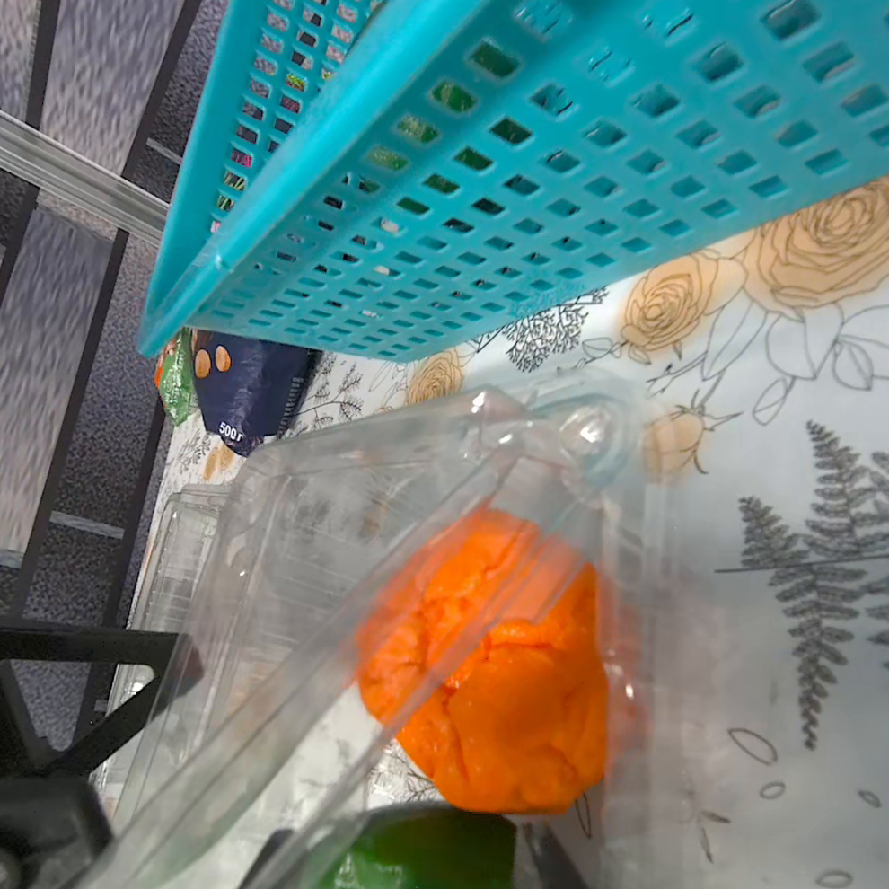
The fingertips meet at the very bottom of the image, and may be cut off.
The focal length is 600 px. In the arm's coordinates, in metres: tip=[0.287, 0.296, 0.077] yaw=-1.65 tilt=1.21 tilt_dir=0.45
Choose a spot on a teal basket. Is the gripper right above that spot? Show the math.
Teal basket: pixel (552, 127)
Spot straight below the gripper: (660, 859)
Offset right in the image ≈ 0.047 m, after correcting for the viewing angle (in raw pixels, the point is left of the landing spot)
Offset up in the image ≈ 0.113 m
Image right, in the arm's axes = (cos(yaw), sin(yaw)) = (cos(-1.65), sin(-1.65)) = (-0.079, -0.997)
Image up, in the arm's axes = (-sin(yaw), cos(yaw)) = (0.997, -0.079)
Move = offset right · image right + offset up · image up = 0.047 · (-0.079, -0.997) + 0.113 · (0.997, -0.079) = (0.109, -0.056) m
New position = tip + move = (0.287, 0.296) + (0.109, -0.056) = (0.396, 0.240) m
Length of the move = √(0.109² + (-0.056)²) = 0.123 m
Lined up (within 0.02 m)? 0.123 ≥ 0.02, so no
